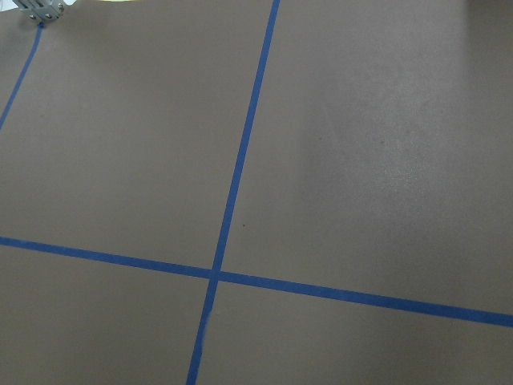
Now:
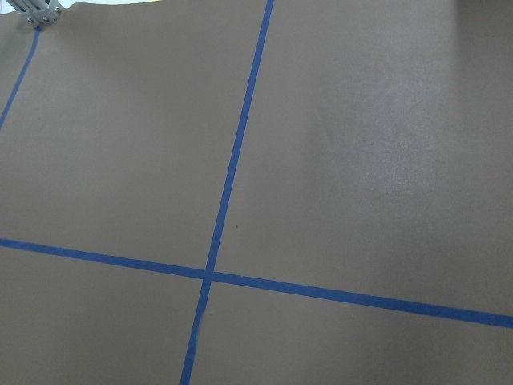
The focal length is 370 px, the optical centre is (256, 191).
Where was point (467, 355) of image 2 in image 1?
out of view
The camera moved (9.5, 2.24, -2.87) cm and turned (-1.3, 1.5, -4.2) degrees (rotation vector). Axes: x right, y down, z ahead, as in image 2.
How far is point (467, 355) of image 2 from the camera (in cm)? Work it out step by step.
Same point in image 1: out of view, so can't triangulate
Depth ≈ 31.7 cm
